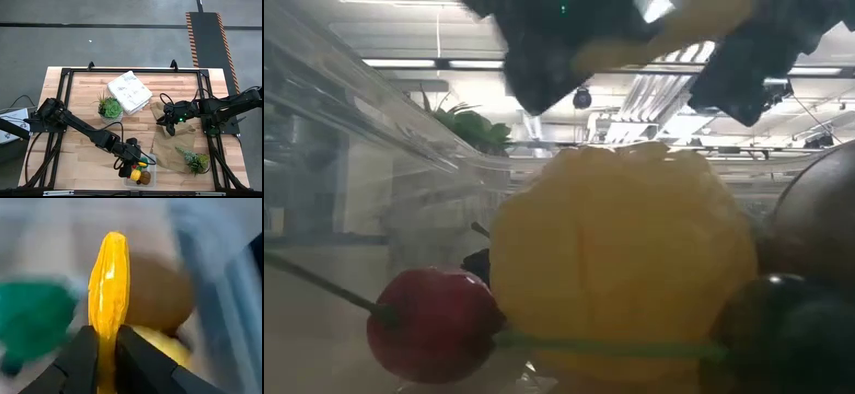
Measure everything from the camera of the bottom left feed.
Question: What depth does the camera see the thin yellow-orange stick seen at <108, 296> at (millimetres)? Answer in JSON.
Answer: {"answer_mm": 103}

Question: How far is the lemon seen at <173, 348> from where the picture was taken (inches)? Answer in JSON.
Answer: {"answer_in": 7.4}

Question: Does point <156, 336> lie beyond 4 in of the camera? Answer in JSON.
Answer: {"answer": true}

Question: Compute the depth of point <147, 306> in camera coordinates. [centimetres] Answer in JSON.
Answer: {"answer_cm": 19.3}

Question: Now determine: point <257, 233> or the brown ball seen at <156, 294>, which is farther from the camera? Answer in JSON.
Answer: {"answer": "point <257, 233>"}

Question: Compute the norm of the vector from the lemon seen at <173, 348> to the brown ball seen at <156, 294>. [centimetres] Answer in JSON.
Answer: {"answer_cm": 3.4}

